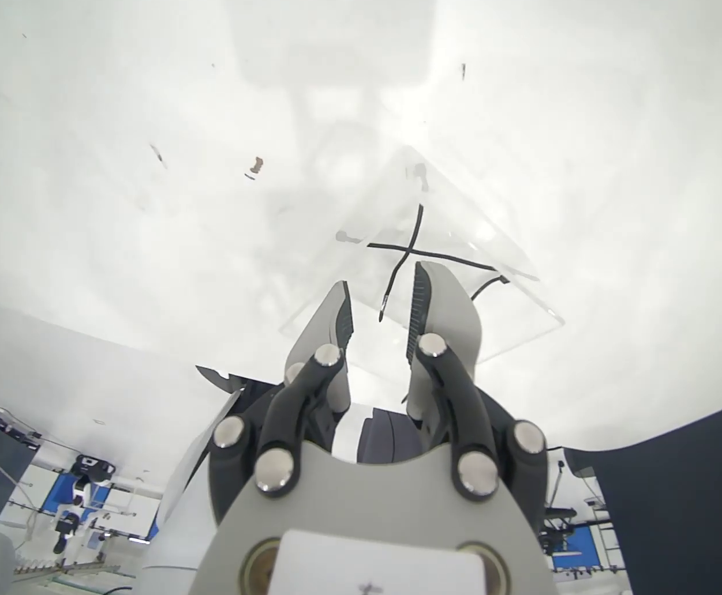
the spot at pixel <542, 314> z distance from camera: 6.7 inches.
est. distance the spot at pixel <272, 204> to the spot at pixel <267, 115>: 1.5 inches.
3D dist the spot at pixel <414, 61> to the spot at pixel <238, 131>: 2.8 inches.
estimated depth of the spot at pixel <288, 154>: 4.4 inches.
